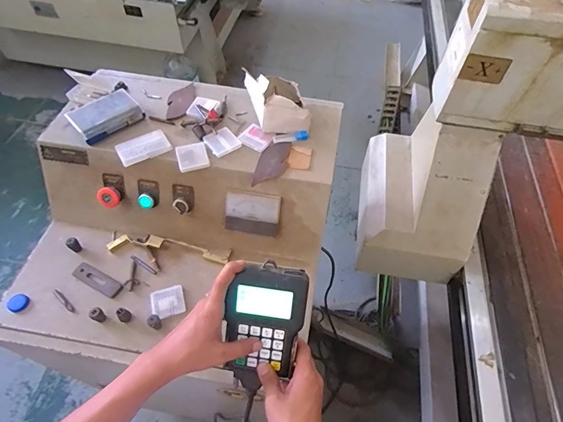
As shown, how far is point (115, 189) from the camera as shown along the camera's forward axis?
27.44 inches

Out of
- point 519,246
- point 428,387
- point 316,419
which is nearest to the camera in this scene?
point 316,419

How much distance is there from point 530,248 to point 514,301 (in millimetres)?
191

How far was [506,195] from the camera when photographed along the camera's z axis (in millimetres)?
1014

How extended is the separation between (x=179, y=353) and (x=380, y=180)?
0.717m

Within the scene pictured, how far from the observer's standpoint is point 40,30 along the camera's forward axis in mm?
2019

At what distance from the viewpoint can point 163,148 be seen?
65.8cm

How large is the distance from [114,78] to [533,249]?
3.708 ft

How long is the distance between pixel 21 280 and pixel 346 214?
1490 mm

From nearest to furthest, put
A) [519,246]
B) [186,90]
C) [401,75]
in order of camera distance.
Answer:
1. [186,90]
2. [519,246]
3. [401,75]

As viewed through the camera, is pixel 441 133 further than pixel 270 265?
Yes

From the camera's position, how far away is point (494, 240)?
94.2 centimetres

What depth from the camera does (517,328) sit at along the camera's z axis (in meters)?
0.808

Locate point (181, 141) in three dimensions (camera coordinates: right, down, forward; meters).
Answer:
(-0.190, -0.133, 0.690)

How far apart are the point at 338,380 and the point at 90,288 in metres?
1.115

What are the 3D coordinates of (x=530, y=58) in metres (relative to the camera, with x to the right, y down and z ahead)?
(0.454, -0.277, 0.634)

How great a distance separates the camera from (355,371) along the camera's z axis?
4.828 ft

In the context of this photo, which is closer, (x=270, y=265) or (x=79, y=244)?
(x=270, y=265)

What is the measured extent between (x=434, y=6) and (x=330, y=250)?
135.0cm

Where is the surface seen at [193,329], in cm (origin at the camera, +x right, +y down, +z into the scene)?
(-10.8, 14.6, 44.4)

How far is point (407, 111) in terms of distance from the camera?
7.495 ft

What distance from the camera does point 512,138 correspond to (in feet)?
3.914

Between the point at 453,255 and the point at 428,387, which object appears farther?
the point at 428,387
